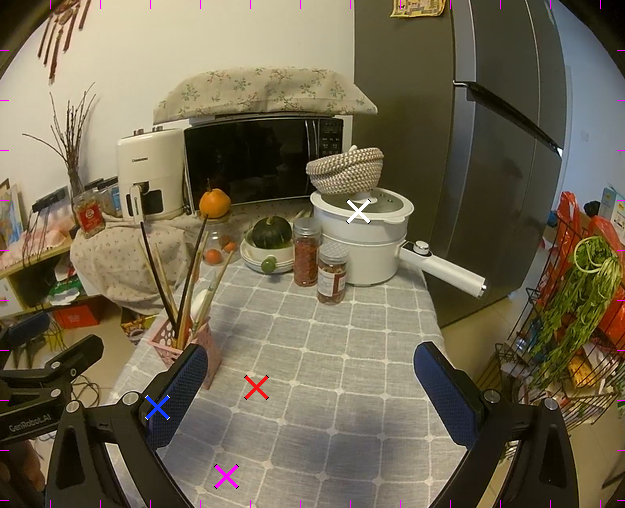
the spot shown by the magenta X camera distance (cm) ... 20.2
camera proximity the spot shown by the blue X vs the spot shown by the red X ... spot shown by the blue X
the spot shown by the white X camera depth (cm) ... 49.1
